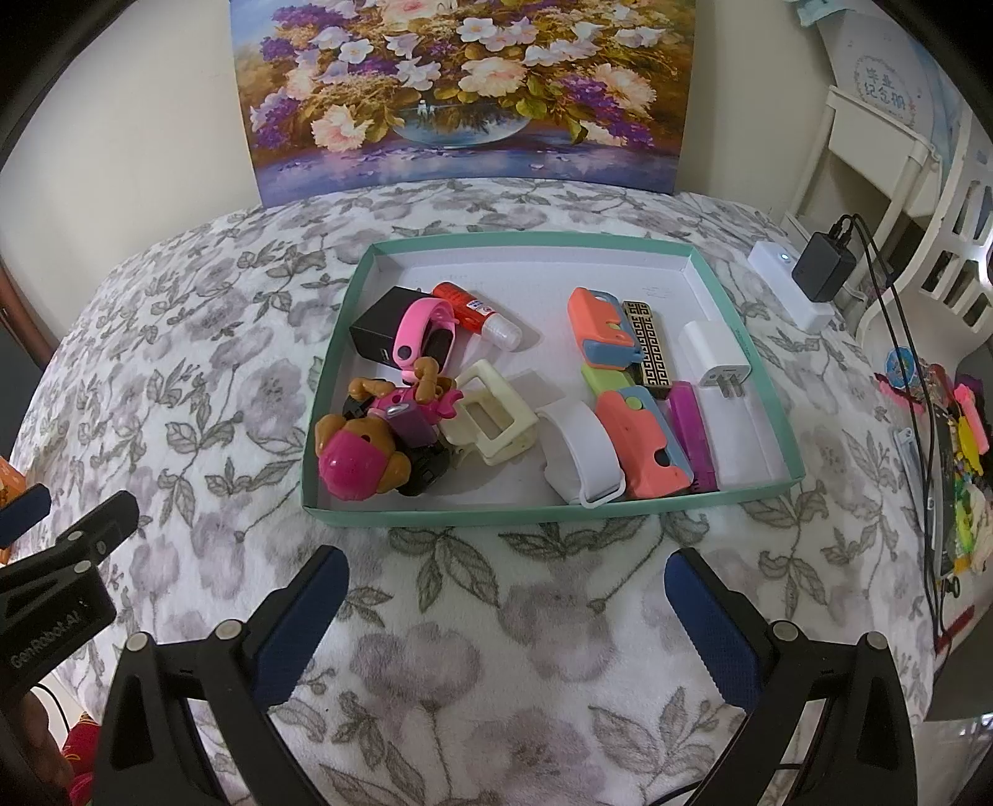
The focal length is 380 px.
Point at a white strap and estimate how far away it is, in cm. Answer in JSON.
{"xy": [581, 459], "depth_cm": 16.6}
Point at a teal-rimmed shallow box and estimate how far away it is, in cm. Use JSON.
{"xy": [547, 515], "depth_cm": 18.7}
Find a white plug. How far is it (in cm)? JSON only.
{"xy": [717, 360], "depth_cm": 22.2}
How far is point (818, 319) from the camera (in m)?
0.27
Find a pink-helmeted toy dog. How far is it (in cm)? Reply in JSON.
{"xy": [363, 450], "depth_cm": 15.9}
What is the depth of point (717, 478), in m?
0.21
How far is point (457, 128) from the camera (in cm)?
35.2
